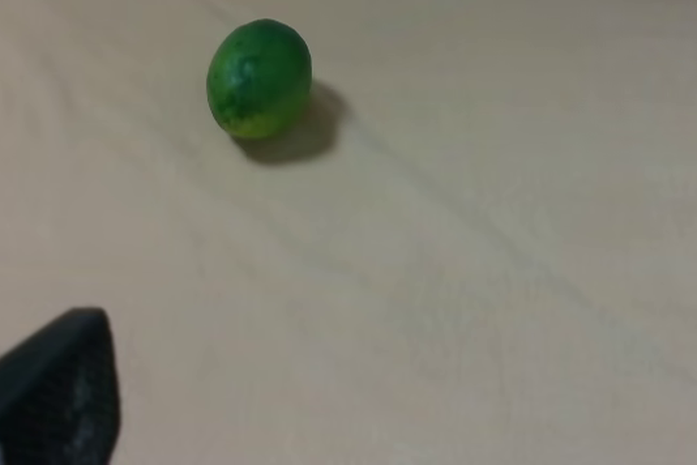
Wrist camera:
[request] I'd like to know the width of the green lime. (Unit: mm) Say it as you would aloud.
[reply] Sixty-three millimetres.
[request] At what distance from the camera does the green lime appear? (Unit: mm) Say it as you would aloud.
[reply] Four hundred fifty-two millimetres.
